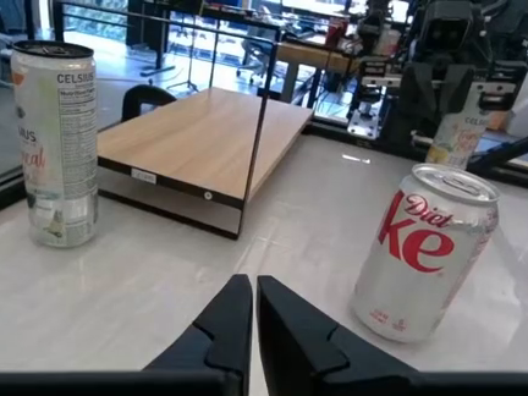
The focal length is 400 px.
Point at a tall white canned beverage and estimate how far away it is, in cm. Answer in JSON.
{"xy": [54, 66], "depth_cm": 26.4}
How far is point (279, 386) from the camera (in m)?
0.08
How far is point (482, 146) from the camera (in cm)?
69.3
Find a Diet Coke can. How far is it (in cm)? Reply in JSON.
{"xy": [439, 224], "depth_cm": 25.0}
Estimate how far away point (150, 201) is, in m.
0.43
